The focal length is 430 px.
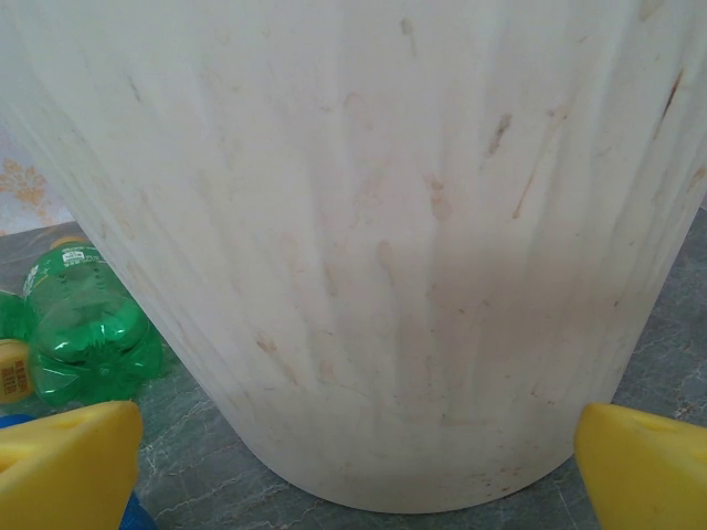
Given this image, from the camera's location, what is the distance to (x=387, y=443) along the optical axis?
131mm

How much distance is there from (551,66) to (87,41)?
0.068 metres

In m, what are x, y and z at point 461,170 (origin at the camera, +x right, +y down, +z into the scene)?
(0.017, -0.015, 0.070)

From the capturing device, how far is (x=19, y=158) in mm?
456

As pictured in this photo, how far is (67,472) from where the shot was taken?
2.81 inches

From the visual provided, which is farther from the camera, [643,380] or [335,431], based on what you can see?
[643,380]

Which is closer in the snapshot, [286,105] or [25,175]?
[286,105]

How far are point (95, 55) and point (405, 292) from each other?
0.066m

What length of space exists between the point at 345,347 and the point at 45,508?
0.060 meters

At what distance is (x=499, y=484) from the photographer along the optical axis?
15.8 cm

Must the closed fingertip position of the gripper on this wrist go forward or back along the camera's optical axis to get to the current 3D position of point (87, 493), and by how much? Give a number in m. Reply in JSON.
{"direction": "back", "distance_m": 0.017}

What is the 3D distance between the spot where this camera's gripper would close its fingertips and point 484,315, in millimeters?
36

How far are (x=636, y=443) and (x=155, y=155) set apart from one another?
0.098 metres

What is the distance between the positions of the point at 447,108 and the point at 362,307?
4.4cm

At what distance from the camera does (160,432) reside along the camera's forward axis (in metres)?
0.220

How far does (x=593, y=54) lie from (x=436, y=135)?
0.085 ft

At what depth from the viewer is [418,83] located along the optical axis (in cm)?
6.1

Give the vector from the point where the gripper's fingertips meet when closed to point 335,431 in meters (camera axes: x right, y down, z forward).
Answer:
(-0.007, 0.016, 0.037)

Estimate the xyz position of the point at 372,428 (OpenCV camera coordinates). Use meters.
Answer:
(0.004, 0.049, 0.126)

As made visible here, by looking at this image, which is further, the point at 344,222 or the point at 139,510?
the point at 139,510

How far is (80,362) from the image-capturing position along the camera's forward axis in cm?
20.9

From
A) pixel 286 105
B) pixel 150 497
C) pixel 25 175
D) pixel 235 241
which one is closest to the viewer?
pixel 286 105

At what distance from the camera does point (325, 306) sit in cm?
9.2

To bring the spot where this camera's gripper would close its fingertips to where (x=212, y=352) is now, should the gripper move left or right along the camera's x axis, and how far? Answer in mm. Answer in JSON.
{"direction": "left", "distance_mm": 40}

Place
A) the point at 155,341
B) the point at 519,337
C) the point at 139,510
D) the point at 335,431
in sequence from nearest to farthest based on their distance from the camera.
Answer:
1. the point at 519,337
2. the point at 335,431
3. the point at 139,510
4. the point at 155,341

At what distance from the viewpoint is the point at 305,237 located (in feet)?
0.262

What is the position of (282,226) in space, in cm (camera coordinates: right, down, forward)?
(-1.4, -0.6, 7.9)
